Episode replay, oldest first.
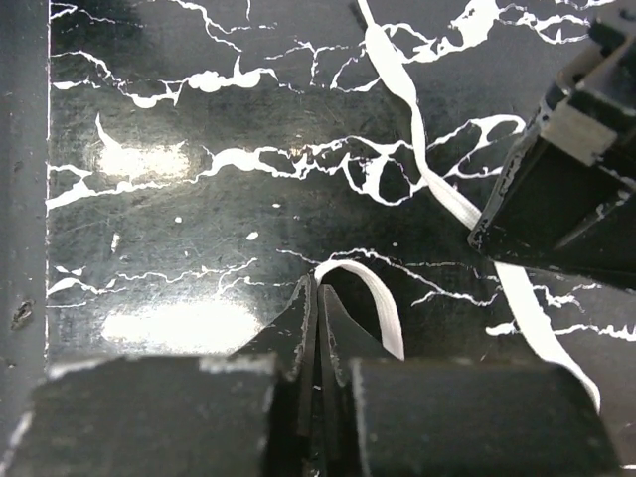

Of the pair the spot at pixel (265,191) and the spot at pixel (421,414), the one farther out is the spot at pixel (265,191).
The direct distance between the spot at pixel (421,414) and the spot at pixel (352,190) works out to 12.9 centimetres.
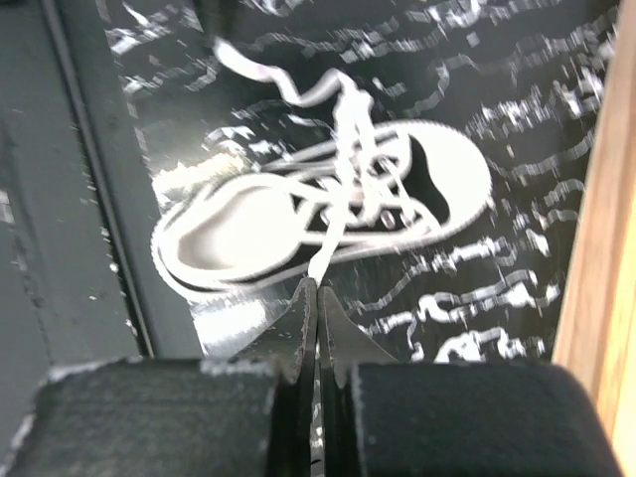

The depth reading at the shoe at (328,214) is 23.4 centimetres.
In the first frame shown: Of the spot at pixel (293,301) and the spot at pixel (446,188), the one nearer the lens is the spot at pixel (293,301).
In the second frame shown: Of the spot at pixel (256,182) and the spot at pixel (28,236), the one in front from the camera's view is the spot at pixel (256,182).
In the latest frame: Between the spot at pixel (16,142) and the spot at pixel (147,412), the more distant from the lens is the spot at pixel (16,142).
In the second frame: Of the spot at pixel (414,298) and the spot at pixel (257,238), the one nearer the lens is the spot at pixel (257,238).
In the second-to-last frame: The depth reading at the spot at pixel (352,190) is 15.6 centimetres.
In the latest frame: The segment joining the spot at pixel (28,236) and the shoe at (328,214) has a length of 22.7 centimetres.
